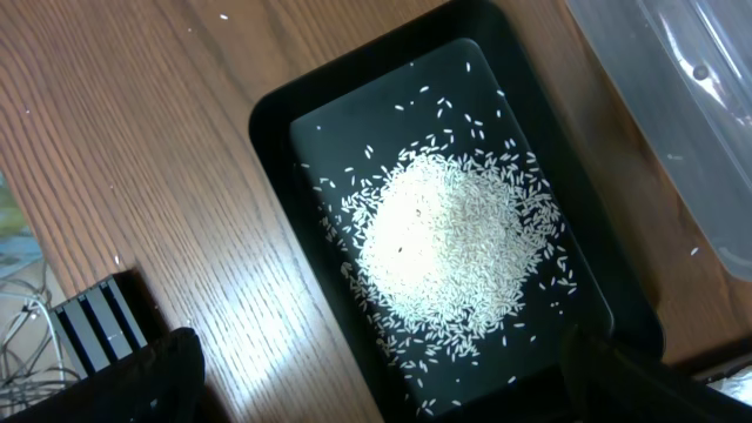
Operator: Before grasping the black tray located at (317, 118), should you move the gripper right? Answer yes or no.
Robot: No.
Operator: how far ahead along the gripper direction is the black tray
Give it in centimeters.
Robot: 21.8
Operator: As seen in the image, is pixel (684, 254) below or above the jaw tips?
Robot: Above.
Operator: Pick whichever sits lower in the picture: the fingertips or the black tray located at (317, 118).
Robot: The fingertips.
